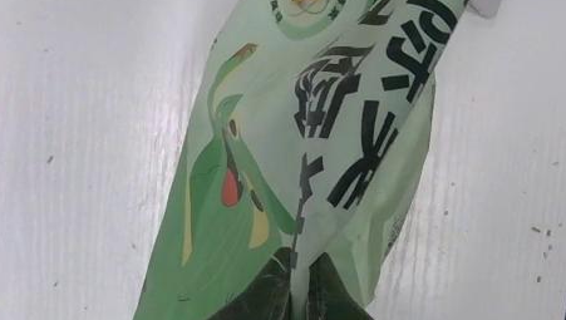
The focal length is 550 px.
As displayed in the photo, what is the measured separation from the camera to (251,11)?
0.206 metres

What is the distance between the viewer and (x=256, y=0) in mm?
205

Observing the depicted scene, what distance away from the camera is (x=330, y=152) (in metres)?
0.112

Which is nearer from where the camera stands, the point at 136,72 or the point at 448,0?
the point at 448,0

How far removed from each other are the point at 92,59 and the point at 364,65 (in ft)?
0.705

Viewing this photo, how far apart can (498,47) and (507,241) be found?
11.0 cm

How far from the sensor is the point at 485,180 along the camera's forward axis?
0.301 meters

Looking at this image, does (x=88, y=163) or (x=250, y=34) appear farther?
(x=88, y=163)

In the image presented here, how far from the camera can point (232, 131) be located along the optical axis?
17.2cm

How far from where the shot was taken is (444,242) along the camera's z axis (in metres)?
0.301

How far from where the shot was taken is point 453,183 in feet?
0.985

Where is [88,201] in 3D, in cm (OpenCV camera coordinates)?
(-10.2, 2.2, 29.4)

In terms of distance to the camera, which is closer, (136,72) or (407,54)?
(407,54)

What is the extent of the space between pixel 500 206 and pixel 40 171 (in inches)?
9.88

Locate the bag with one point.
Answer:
(325, 129)

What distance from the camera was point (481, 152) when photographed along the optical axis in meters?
0.301

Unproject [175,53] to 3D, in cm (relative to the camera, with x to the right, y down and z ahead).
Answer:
(-5.6, -5.5, 29.5)

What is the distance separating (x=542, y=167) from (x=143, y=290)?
0.233 meters
